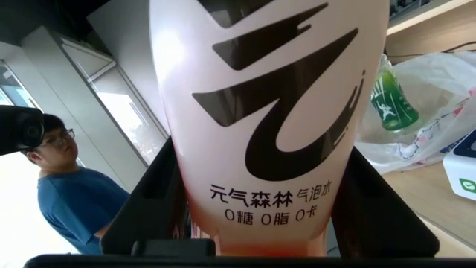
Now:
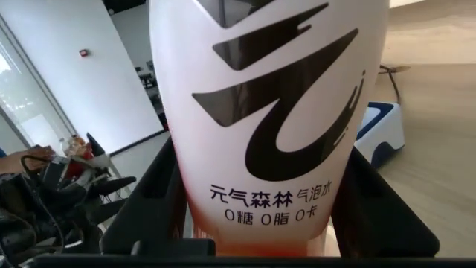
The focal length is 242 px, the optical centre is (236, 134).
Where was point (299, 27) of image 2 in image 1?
on the gripper
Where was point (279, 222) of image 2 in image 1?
moved
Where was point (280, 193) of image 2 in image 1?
moved
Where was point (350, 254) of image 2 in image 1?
on the gripper
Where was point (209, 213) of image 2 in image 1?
moved
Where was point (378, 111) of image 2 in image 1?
out of view
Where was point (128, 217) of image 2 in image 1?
on the gripper
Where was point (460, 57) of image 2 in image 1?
out of view
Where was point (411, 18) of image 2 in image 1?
out of view
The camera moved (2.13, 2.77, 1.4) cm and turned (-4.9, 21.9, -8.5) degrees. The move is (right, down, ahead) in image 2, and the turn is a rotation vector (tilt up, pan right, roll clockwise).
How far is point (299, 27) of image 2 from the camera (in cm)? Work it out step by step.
Same point in image 1: it moves with the camera, so can't triangulate
Depth by eye ≈ 5.0 cm
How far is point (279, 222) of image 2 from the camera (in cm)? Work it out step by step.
Same point in image 1: it moved, so can't triangulate
Depth by eye ≈ 7.5 cm
